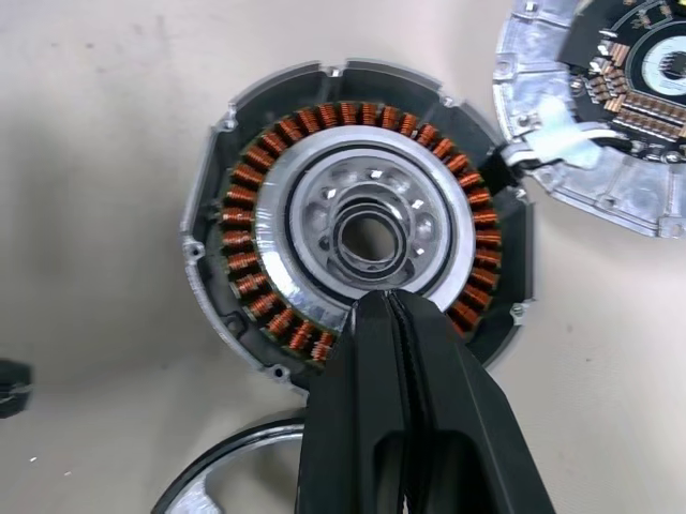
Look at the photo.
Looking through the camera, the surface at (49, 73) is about 12.4 cm away.
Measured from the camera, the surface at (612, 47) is 11.2 cm away.
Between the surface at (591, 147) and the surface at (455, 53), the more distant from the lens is the surface at (455, 53).
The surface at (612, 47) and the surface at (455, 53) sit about 5.7 cm from each other.
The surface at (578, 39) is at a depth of 11.3 cm.
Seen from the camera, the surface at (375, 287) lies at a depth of 10.5 cm.
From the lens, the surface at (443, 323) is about 7.3 cm away.
